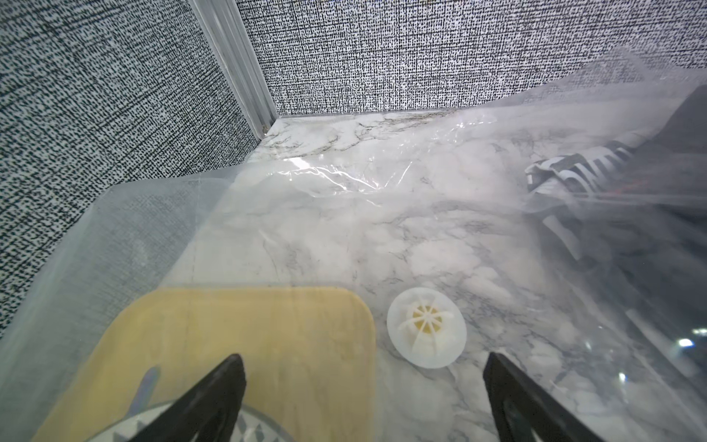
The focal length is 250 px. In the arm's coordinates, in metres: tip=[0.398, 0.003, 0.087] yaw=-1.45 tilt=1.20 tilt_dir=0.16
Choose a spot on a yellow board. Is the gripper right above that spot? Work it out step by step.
Yellow board: at (230, 344)
Going straight down, the gripper lands at: (376, 400)
Offset right in the image ≈ -0.108 m
Offset up in the image ≈ 0.034 m
Image right, in the arm's axes = (cos(yaw), sin(yaw)) = (cos(-1.45), sin(-1.45)) = (0.121, -0.993)
Image up, in the arm's axes = (-sin(yaw), cos(yaw)) = (0.993, 0.121)
Move = offset right × image right + offset up × image up = -0.108 × (0.121, -0.993) + 0.034 × (0.993, 0.121) = (0.021, 0.111) m
New position = tip + move = (0.398, 0.003) + (0.021, 0.111) = (0.419, 0.114) m
Distance to move = √(0.021² + 0.111²) = 0.113 m
Lined up (within 0.02 m)? 0.113 ≥ 0.02, so no
